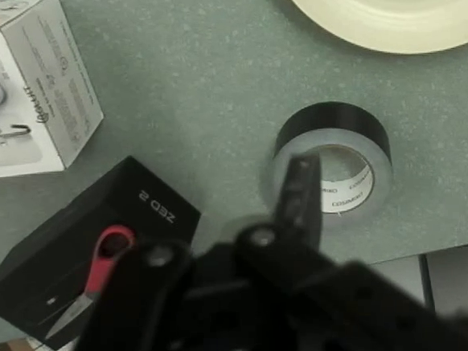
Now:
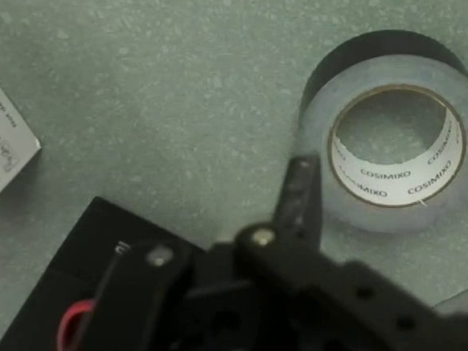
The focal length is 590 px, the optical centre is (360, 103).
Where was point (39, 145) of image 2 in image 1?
[103, 116]
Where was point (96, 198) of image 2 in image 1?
[129, 156]
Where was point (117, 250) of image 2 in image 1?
[140, 196]
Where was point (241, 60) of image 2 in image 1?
[249, 98]
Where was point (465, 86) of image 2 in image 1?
[381, 156]
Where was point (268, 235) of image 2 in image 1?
on the gripper
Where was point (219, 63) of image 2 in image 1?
[235, 96]
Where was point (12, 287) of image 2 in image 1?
[53, 197]
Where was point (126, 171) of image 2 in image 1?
[154, 144]
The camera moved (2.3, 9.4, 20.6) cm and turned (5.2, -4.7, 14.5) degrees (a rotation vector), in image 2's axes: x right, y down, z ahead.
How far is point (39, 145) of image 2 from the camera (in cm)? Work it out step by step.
Same point in image 1: (103, 116)
Lens distortion: small
With the camera's turn undone = (103, 116) rotated by (-5.2, 4.7, -14.5) degrees = (174, 225)
Parallax in x = 174 − 39 = 135 px
Pixels from centre = 174 − 360 = -186 px
Depth = (focal length × move right − pixels from centre × move ahead) ÷ parallax = (590 × 2.3 − (-186) × 20.6) ÷ 135 = (1357 − (-3831.6)) ÷ 135 = 5188.6 ÷ 135 = 38.4 cm
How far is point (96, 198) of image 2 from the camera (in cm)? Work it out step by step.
Same point in image 1: (129, 156)
Lens distortion: small
With the camera's turn undone = (129, 156) rotated by (-5.2, 4.7, -14.5) degrees = (206, 258)
Parallax in x = 206 − 96 = 110 px
Pixels from centre = 206 − 360 = -154 px
Depth = (focal length × move right − pixels from centre × move ahead) ÷ parallax = (590 × 2.3 − (-154) × 20.6) ÷ 110 = (1357 − (-3172.4)) ÷ 110 = 4529.4 ÷ 110 = 41.2 cm
